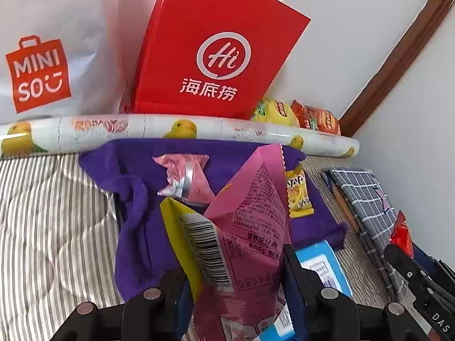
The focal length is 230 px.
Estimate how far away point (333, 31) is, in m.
0.43
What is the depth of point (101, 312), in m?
0.07
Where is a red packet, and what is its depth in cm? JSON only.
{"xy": [401, 238], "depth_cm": 20.6}
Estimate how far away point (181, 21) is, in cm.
23.3
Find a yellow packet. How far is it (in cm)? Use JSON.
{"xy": [298, 195], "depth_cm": 36.3}
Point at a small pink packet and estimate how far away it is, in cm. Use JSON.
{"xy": [184, 179], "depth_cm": 27.4}
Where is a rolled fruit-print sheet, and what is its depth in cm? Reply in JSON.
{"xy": [154, 134], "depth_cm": 30.3}
